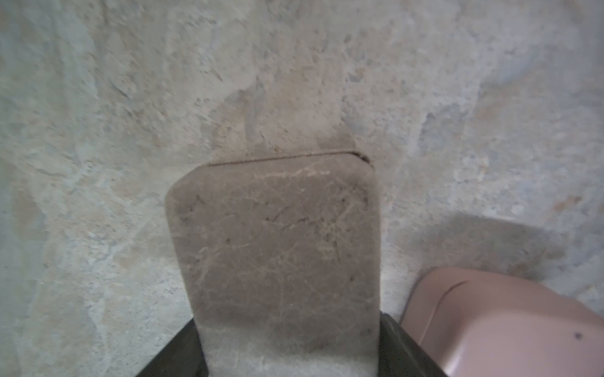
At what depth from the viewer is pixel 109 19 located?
76 millimetres

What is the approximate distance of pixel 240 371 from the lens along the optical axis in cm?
7.6

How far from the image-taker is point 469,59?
85mm

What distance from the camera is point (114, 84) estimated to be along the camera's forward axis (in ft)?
0.267

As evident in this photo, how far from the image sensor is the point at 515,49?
8.5 centimetres

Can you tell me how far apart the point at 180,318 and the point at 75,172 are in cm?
8.0

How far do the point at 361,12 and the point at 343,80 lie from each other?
2.1 cm

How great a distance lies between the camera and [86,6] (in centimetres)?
7.5

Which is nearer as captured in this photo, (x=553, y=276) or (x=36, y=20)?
(x=36, y=20)

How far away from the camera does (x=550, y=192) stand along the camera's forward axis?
10.0 cm

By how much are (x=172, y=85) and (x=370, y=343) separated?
0.113m

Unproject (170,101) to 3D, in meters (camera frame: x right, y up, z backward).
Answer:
(-0.051, 0.031, -0.084)

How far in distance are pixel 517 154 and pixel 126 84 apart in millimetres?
159

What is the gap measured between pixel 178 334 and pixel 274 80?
9.4cm

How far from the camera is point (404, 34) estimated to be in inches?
3.22

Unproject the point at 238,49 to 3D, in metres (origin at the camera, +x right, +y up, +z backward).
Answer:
(-0.024, 0.047, -0.081)

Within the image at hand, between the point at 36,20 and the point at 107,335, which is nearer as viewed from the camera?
the point at 36,20

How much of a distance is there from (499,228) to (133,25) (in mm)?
169

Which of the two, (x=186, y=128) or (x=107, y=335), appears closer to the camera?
(x=186, y=128)

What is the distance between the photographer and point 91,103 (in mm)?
83

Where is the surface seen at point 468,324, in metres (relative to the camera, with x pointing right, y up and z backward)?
(0.059, -0.045, -0.078)
